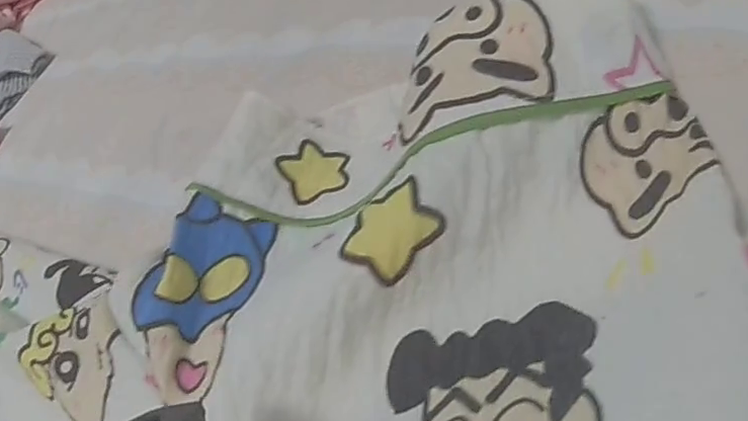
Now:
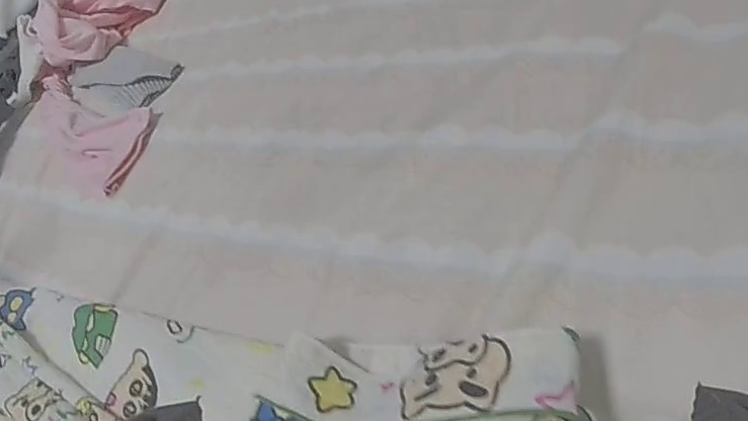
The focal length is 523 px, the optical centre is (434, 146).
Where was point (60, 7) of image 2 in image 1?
out of view
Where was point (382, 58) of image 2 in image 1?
[312, 35]
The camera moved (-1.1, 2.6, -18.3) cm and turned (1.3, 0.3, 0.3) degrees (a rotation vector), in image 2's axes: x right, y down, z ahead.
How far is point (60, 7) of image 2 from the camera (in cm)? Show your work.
Same point in image 1: out of view, so can't triangulate
Depth ~ 56.0 cm
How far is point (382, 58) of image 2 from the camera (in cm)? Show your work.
Same point in image 1: (312, 35)
Lens distortion: small
With the camera's turn undone = (312, 35) rotated by (-1.3, -0.3, -0.3) degrees = (309, 48)
Parallax in x = 309 - 382 = -73 px
Pixels from centre = 309 - 434 = -125 px
Depth = (focal length * move right - pixels from centre * move ahead) / parallax = (523 * (-1.1) - (-125) * (-18.3)) / (-73) = (-575.3 - 2287.5) / (-73) = -2862.8 / (-73) = 39.2 cm
